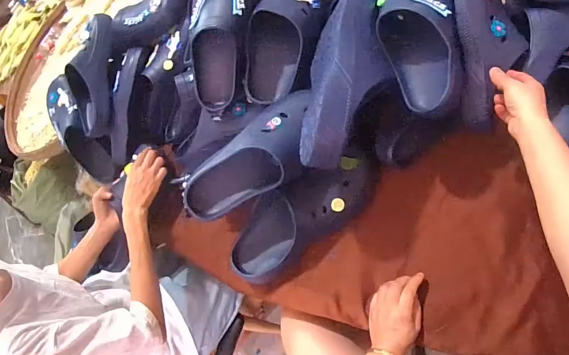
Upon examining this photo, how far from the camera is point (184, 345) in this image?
78.7cm

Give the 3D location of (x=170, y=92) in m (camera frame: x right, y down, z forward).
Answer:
(-0.258, -0.191, 0.803)

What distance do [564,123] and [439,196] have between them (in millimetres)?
255

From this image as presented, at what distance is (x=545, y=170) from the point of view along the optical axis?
0.348 m

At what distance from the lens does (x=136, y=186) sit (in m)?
0.703

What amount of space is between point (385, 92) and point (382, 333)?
1.272ft

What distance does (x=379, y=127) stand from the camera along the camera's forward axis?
0.612 metres

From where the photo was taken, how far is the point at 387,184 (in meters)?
0.600

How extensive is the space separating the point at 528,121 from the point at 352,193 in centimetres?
29.8

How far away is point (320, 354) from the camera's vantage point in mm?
621

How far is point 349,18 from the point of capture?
1.658 ft

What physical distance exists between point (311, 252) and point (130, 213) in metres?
0.358

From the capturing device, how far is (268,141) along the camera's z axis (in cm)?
56.0

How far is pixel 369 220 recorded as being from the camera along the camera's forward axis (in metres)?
0.596

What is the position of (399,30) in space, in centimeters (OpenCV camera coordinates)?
(16.3, -23.3, 54.1)

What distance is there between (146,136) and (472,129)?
669mm

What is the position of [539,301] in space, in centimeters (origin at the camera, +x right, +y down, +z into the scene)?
(38.1, 18.3, 45.9)
